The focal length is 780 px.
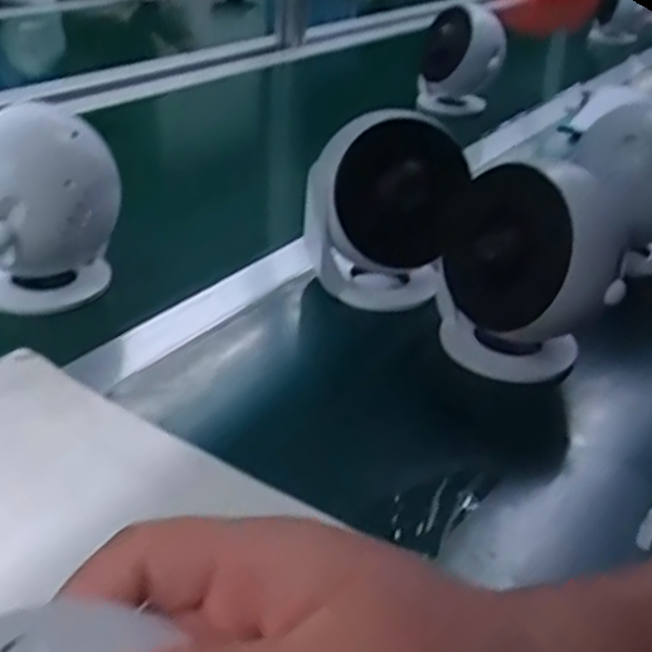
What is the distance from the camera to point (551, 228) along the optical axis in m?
0.443

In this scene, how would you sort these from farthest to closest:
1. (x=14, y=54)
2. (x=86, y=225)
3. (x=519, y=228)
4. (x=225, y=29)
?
(x=225, y=29) → (x=14, y=54) → (x=86, y=225) → (x=519, y=228)

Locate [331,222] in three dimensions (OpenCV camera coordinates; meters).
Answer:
(0.004, -0.072, 0.541)

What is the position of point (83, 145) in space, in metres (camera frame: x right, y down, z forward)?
(-0.157, -0.117, 0.504)

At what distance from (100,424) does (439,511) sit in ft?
0.612

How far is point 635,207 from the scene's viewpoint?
24.58 inches

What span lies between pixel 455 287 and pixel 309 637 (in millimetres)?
363

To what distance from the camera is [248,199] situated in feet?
4.660

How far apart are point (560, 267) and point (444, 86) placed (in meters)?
0.623

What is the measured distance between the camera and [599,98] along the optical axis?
955 mm

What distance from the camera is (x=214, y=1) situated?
161.9 cm

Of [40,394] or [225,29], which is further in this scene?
[225,29]

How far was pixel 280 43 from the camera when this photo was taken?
123.4 cm

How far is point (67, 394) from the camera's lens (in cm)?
43.6

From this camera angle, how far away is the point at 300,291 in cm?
56.8

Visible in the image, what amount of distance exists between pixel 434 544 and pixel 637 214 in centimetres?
37.8

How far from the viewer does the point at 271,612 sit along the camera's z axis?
17.7 cm

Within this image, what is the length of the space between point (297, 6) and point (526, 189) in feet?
2.767

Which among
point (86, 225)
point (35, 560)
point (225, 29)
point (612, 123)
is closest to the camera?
point (35, 560)

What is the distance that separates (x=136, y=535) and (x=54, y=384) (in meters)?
0.280

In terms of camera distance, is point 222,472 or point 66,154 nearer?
point 222,472

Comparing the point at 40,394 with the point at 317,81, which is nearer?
the point at 40,394

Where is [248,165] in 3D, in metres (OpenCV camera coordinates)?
(-0.138, -0.286, 1.385)
